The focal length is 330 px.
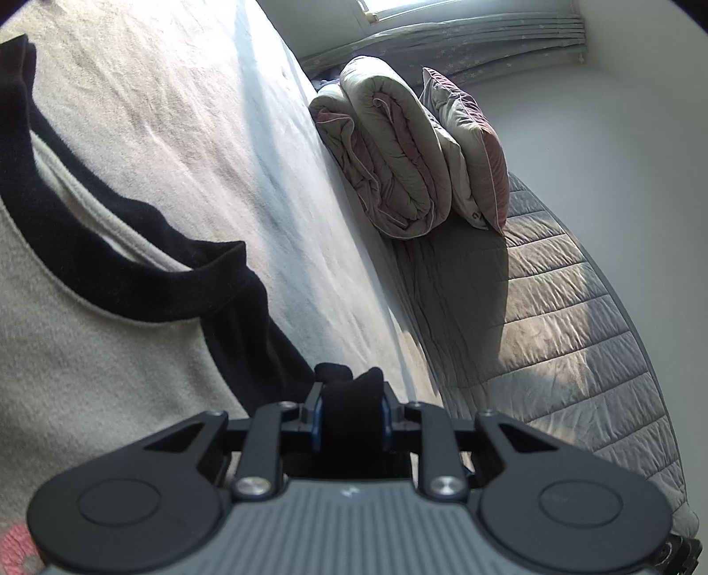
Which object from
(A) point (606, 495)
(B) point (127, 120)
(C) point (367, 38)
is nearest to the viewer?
(A) point (606, 495)

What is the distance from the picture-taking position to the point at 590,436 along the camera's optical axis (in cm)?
60.1

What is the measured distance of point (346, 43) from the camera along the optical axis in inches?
63.28

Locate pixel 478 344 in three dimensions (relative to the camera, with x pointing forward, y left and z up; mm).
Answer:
(816, -336, -86)

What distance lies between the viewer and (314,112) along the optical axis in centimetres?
70.9

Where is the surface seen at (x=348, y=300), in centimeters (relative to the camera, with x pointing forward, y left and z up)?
(38.1, 0.0, 1.3)

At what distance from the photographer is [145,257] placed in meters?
0.107

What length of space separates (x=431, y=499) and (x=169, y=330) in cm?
10.3

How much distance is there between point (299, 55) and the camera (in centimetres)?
164.8

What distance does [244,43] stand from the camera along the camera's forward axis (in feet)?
1.239

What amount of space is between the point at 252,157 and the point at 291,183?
84mm

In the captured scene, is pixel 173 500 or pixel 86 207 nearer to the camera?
pixel 173 500

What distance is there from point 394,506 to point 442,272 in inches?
38.13

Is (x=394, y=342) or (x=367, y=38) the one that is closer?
(x=394, y=342)

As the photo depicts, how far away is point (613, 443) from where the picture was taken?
57.4 cm

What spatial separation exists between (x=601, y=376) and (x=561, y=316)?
215 millimetres

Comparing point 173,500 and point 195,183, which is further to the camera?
point 195,183

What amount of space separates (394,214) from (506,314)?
42.4cm

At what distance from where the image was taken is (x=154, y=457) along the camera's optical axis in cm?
6.7

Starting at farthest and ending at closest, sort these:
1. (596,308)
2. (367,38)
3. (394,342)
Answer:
(367,38), (596,308), (394,342)

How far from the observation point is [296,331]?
229 millimetres

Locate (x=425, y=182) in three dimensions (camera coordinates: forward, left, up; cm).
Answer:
(86.5, -21.5, 36.4)

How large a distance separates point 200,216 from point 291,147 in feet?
0.932
